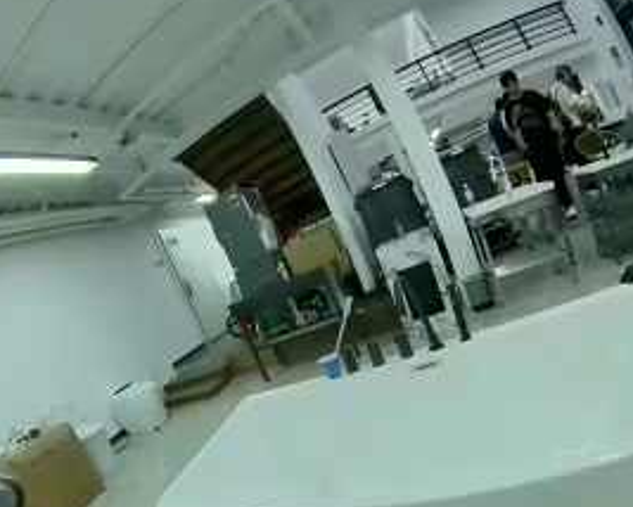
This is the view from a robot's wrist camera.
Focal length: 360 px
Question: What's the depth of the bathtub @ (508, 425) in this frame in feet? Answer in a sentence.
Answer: I'd estimate 2.2 feet.

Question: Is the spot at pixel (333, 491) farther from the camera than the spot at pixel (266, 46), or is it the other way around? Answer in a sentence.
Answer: My answer is the spot at pixel (266, 46).

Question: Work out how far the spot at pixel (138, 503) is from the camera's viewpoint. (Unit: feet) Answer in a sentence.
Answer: Its depth is about 5.6 feet.

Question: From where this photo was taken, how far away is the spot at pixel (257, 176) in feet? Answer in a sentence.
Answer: The spot at pixel (257, 176) sits about 14.4 feet away.

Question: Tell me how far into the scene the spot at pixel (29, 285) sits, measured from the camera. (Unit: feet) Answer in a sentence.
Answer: I'd estimate 9.5 feet.

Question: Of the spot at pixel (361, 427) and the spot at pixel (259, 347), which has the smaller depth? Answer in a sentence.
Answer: The nearer one is the spot at pixel (361, 427).

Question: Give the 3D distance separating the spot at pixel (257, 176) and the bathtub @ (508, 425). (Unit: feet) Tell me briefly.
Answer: About 13.4 feet, straight-line.

